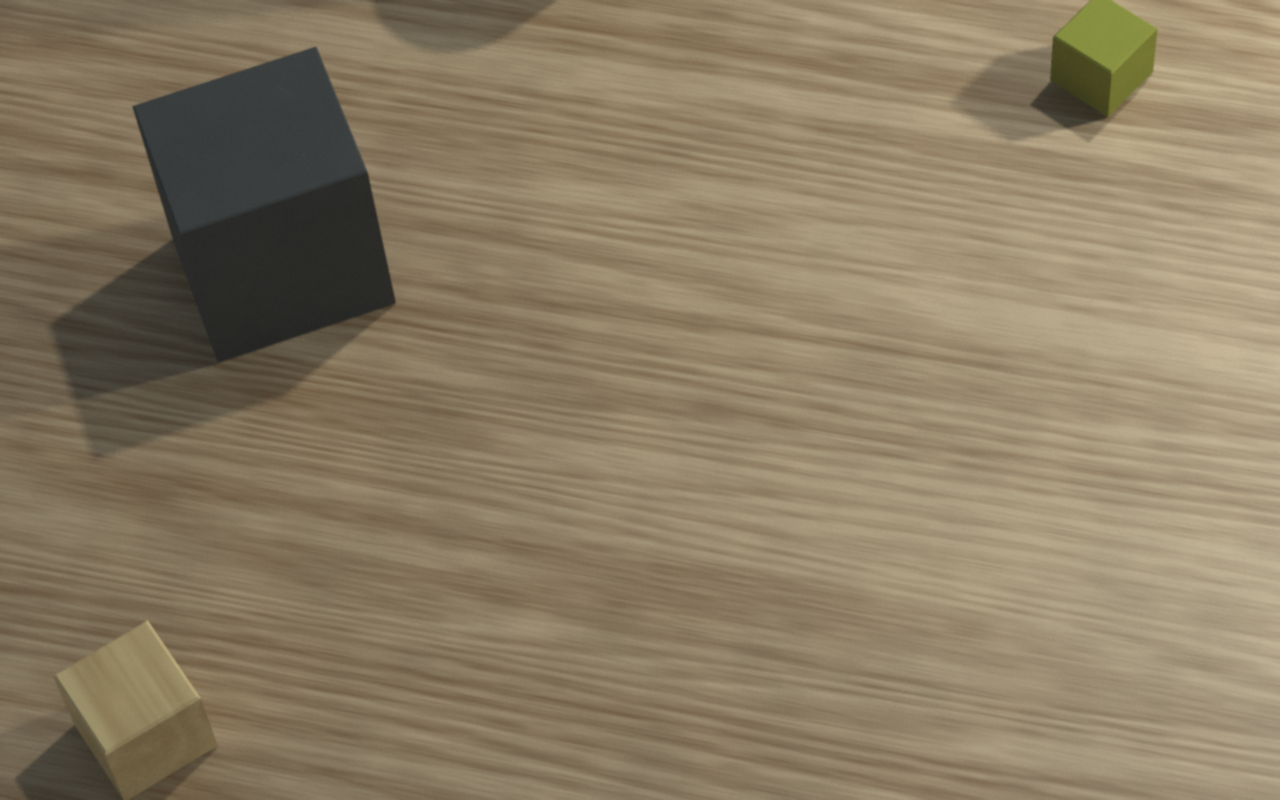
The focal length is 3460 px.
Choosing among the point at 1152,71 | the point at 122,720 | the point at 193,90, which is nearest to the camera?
the point at 122,720

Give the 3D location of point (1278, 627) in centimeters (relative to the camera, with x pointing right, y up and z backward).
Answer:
(25.6, -9.1, -138.4)

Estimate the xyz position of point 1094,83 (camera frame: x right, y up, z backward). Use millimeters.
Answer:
(199, 139, -1513)

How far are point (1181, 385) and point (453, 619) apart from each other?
12.60 inches

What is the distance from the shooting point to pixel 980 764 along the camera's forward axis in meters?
1.359

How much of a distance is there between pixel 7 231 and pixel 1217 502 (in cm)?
54.2

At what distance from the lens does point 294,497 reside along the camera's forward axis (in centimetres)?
144.5

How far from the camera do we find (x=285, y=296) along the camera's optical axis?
1.462 m

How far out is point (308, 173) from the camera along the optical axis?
141.5 centimetres

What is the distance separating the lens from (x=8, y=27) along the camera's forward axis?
1.592 meters

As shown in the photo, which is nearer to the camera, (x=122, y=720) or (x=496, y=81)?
(x=122, y=720)

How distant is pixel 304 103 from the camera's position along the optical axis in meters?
1.435

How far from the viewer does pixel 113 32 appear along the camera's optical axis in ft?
5.206

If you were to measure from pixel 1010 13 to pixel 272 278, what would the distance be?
36.2 cm

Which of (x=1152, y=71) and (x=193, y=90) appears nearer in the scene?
(x=193, y=90)

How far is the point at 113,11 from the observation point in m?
1.593

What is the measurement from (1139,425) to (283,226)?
0.365 metres
